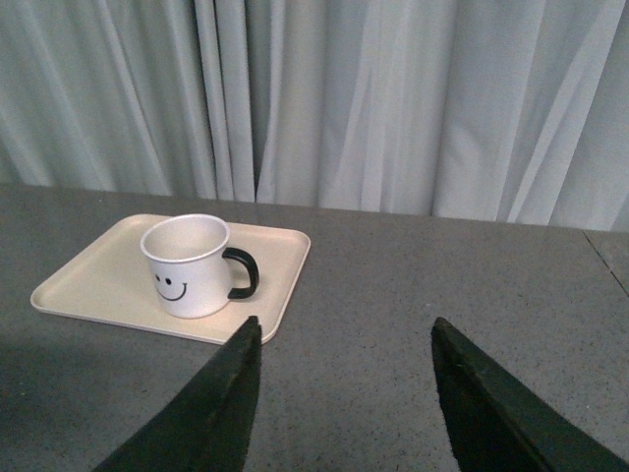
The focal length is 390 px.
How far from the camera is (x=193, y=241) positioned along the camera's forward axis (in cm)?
46.3

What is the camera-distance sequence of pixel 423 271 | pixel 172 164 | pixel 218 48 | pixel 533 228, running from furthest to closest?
1. pixel 172 164
2. pixel 533 228
3. pixel 218 48
4. pixel 423 271

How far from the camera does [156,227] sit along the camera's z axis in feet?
1.43

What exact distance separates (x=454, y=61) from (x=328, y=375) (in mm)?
423

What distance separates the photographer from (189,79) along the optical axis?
582 mm

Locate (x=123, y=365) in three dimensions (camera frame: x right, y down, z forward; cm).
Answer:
(-19.0, 12.4, 38.5)

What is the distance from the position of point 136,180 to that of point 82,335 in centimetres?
39.1

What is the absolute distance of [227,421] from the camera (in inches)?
2.94

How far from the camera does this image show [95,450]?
0.31 m

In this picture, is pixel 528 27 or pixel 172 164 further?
pixel 172 164

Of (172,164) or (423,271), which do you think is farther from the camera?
(172,164)

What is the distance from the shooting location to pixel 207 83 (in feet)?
1.91

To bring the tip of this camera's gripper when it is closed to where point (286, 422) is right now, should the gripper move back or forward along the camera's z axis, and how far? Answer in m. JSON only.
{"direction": "forward", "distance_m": 0.231}

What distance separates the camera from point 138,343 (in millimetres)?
409

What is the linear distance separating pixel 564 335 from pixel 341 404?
0.26 m

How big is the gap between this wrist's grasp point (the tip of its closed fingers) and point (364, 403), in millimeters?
277

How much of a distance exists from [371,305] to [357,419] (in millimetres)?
151

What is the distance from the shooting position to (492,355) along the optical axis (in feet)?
1.28

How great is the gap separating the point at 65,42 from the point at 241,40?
29.7 centimetres

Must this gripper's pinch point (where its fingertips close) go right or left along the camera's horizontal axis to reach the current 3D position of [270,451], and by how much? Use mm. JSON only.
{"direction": "left", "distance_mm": 43}

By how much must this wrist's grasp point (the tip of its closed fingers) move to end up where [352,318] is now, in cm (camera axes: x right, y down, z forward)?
(3.4, 6.4, 33.9)

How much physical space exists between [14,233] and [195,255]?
36.2 centimetres

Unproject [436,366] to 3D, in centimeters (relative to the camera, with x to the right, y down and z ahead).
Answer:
(3.1, 3.2, 10.0)

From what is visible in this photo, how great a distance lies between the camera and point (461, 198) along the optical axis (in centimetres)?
60.6

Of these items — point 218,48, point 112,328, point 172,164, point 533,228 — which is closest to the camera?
point 112,328

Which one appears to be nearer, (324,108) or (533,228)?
(324,108)

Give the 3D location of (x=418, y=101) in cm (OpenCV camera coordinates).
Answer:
(14.9, -20.0, 56.2)
